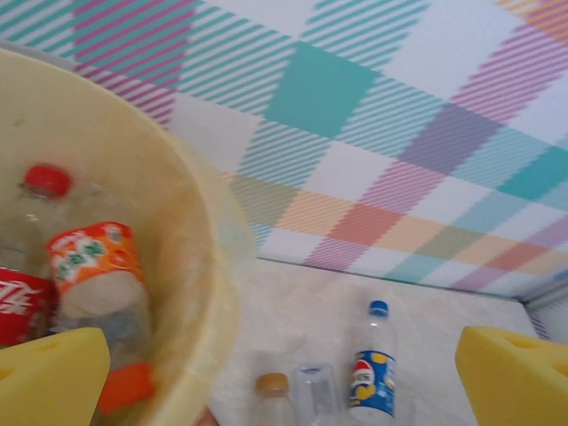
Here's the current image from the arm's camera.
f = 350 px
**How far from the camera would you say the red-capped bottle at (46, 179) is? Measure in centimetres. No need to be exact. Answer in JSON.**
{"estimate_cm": 26}

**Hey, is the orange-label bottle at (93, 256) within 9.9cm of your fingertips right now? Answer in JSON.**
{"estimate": false}

